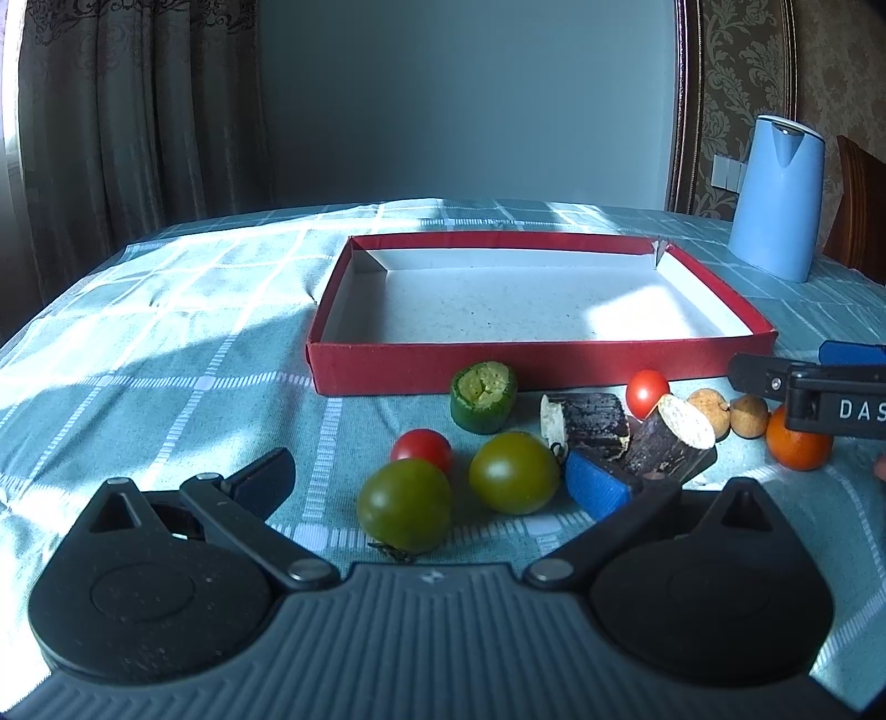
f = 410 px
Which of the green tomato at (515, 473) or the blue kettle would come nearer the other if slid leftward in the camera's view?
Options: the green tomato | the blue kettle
the blue kettle
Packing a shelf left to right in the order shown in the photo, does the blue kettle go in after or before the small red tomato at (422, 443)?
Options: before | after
after
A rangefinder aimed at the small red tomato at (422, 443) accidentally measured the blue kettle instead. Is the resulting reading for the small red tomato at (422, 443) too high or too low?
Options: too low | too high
too high
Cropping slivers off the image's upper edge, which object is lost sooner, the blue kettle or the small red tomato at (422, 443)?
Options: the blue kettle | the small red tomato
the blue kettle
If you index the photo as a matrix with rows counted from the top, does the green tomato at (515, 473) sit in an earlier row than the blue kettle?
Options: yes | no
no
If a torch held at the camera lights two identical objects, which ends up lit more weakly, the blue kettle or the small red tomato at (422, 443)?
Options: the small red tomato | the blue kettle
the blue kettle
